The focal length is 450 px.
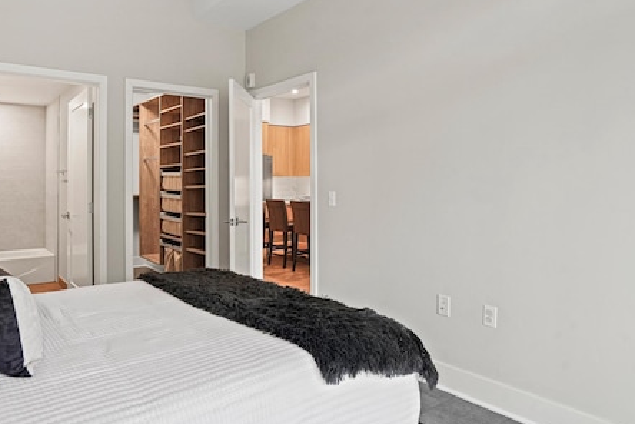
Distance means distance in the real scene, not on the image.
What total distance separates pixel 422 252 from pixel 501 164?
0.74 m

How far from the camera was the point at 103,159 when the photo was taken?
11.4 ft

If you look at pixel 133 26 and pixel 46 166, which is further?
pixel 46 166

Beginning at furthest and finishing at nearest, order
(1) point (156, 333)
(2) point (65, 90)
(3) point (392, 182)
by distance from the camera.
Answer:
(2) point (65, 90) → (3) point (392, 182) → (1) point (156, 333)

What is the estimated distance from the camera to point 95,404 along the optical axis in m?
1.06

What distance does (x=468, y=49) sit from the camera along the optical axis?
2697mm

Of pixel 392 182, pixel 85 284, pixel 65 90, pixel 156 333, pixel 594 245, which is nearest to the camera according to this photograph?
pixel 156 333

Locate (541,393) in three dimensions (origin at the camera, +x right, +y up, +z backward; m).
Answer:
(1.13, -0.92, -2.53)

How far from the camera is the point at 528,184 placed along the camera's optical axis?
2.51 m

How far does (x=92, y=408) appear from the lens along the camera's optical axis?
105cm

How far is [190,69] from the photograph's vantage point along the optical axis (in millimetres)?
3937

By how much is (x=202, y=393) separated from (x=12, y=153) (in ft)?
21.4

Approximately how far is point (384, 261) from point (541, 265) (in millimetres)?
1007

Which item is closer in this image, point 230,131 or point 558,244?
point 558,244

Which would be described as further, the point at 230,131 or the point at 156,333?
the point at 230,131

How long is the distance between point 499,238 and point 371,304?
41.7 inches

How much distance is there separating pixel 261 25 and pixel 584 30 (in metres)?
2.71

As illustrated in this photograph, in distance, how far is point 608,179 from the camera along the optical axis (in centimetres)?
226

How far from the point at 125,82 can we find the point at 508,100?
2.83 m

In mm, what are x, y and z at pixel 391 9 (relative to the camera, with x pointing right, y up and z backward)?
(488, 1374, -3069)

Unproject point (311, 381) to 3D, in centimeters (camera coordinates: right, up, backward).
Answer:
(-3, -50, -137)

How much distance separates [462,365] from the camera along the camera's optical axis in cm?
285

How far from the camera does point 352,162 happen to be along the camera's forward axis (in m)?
3.39
